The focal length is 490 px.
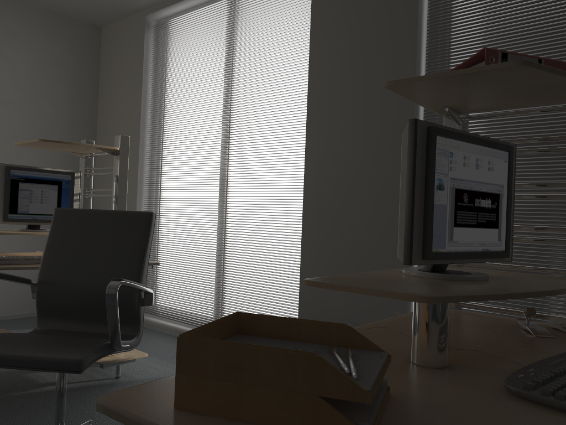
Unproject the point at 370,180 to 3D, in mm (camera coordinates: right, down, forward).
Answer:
(542, -201, 3053)

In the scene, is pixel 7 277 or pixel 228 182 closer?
pixel 7 277

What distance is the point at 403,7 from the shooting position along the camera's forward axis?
295 cm

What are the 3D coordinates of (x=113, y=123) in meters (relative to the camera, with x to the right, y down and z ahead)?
(-1.73, -0.90, 5.00)

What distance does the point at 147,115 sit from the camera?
15.6 feet

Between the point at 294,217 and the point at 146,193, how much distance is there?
1797mm

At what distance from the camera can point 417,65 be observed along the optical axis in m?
2.89

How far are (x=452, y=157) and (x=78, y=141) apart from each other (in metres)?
4.55

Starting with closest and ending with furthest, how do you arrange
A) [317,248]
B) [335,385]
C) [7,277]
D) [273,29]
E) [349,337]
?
[335,385] < [349,337] < [7,277] < [317,248] < [273,29]

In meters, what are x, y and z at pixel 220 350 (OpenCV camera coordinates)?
(-0.09, 0.21, 0.75)

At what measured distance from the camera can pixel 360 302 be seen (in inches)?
121

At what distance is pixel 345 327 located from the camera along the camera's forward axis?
0.91 meters

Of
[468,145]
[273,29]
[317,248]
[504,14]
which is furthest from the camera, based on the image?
[273,29]

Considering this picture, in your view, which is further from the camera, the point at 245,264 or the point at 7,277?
the point at 245,264

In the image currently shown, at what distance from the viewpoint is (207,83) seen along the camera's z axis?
436cm

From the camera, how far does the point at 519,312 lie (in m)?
1.70

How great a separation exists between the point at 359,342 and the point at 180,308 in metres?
3.59

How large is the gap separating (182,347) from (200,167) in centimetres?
370

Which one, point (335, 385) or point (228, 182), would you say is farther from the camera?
point (228, 182)

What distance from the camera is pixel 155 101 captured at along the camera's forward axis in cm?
465

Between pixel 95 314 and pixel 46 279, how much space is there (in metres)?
0.28

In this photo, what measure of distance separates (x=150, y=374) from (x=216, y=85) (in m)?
2.44

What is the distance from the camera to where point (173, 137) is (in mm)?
4495
